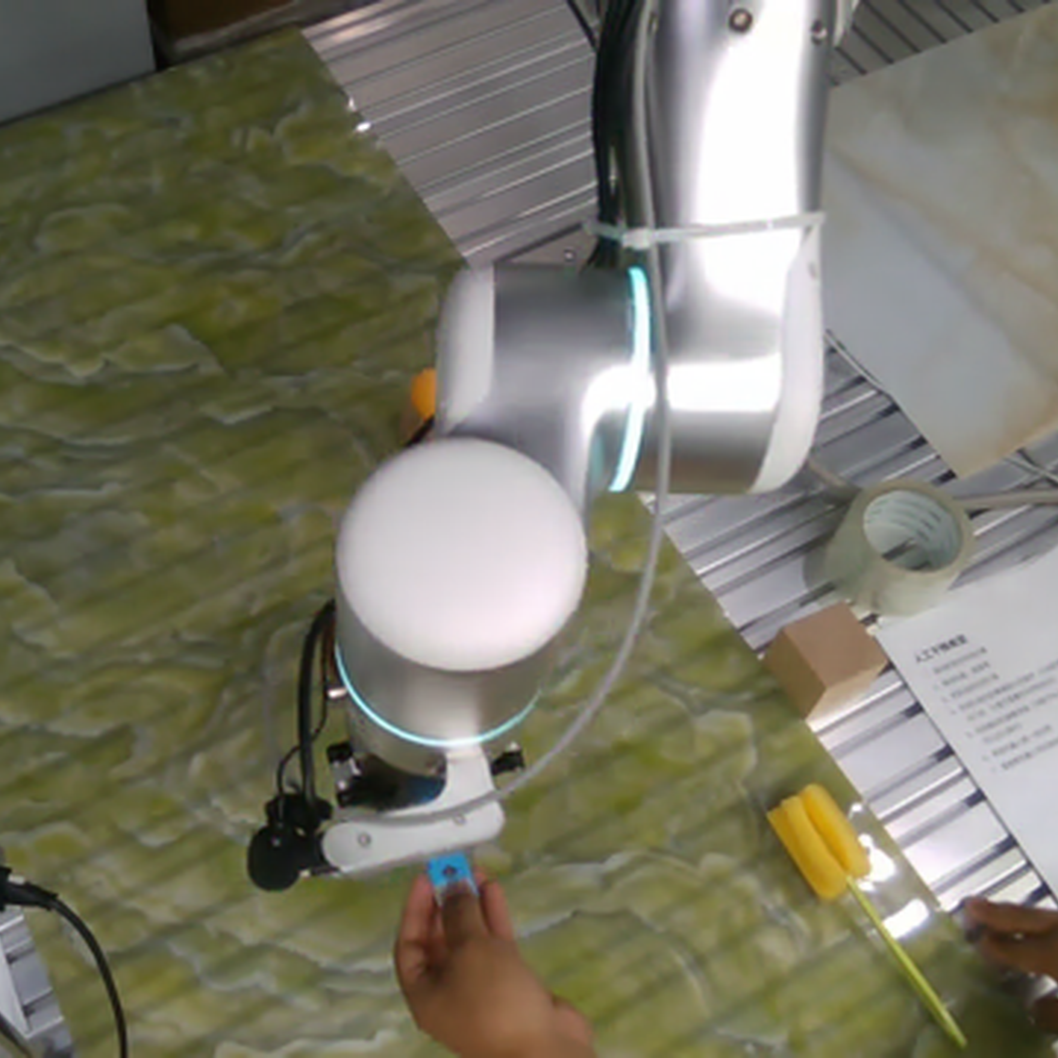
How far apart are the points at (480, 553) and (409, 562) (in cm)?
2.5
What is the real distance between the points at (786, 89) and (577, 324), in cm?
12.8
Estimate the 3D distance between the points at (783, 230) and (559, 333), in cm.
10.4
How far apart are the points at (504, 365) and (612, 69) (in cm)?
14.4
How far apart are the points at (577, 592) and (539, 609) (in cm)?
1.8
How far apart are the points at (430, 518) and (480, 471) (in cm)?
2.6
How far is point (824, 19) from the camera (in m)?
0.568
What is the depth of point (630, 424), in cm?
57.0
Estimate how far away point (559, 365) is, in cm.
55.7
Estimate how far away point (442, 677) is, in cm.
51.6
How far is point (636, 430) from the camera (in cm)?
57.7
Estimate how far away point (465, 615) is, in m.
0.471
